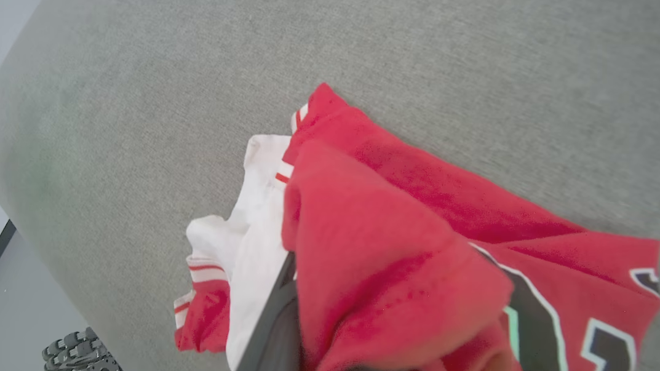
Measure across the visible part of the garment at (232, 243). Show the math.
Real size ≈ 14.1 cm
Opposite edges: (199, 350), (267, 134)
Size in pixels = √((267 − 199)² + (350 − 134)²) = 226 px
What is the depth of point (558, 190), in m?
0.151
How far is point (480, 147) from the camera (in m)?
0.166
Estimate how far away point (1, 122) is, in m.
0.350
